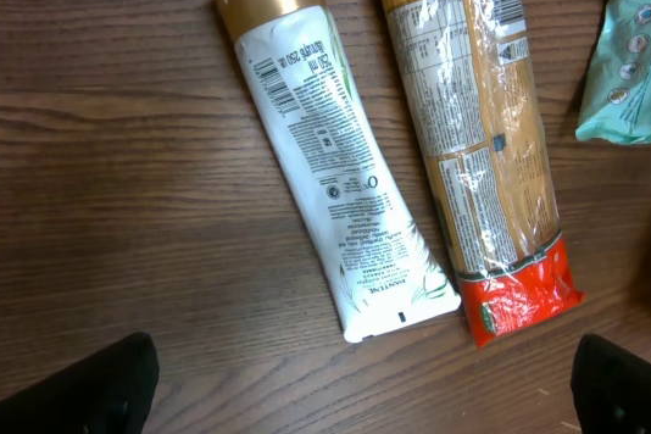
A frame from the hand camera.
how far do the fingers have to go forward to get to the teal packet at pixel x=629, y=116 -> about 20 centimetres
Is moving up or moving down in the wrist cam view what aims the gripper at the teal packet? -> up
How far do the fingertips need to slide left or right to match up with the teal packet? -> right by 19 centimetres
